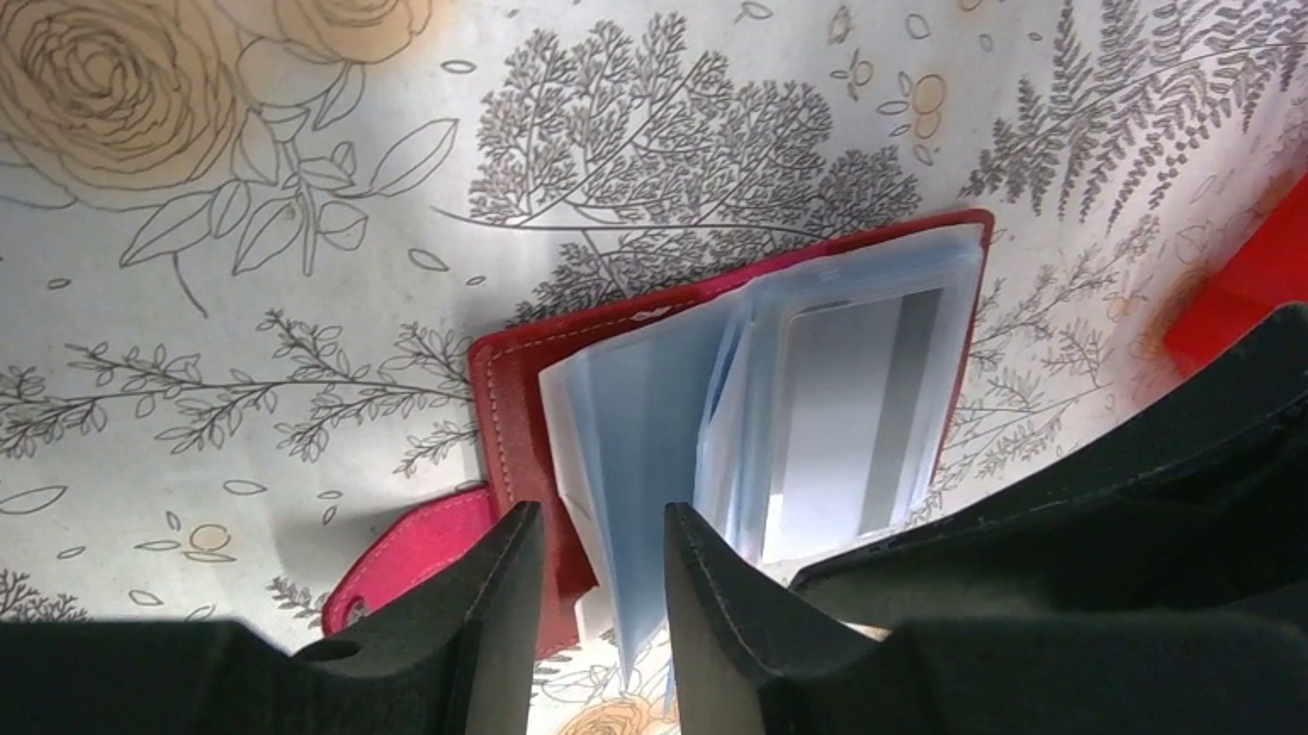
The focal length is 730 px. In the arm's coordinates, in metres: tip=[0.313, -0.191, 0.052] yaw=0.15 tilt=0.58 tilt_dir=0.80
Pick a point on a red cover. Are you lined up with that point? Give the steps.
Red cover: at (1276, 272)
Spot straight below the gripper: (543, 431)
Error right in the image ≈ 0.301 m
Error up in the image ≈ -0.003 m
Image right, in the arm's axes = (cos(yaw), sin(yaw)) = (cos(0.15), sin(0.15)) = (0.989, 0.149)
Image up, in the arm's axes = (-sin(yaw), cos(yaw)) = (-0.149, 0.989)
Move = error right × image right + error up × image up = 0.301 × (0.989, 0.149) + (-0.003) × (-0.149, 0.989) = (0.298, 0.042) m
New position = tip + move = (0.313, -0.191) + (0.298, 0.042) = (0.611, -0.149) m
Distance to move = √(0.298² + 0.042²) = 0.301 m
Lined up (within 0.02 m)? 0.301 ≥ 0.02, so no
